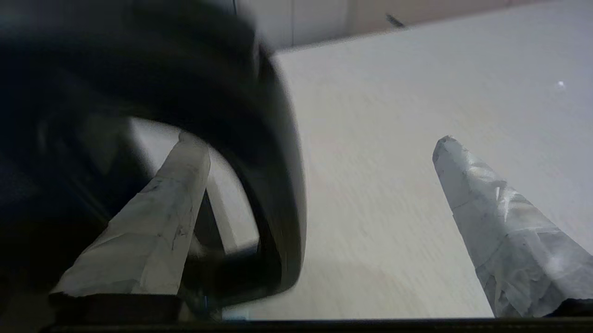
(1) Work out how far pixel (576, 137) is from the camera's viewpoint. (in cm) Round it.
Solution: 37 cm
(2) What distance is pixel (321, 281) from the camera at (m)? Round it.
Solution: 0.25 m
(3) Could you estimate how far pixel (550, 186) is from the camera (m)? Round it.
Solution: 0.32 m
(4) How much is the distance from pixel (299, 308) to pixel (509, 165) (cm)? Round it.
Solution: 28 cm
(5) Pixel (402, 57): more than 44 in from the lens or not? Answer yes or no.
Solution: no
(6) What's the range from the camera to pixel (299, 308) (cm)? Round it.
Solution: 23 cm
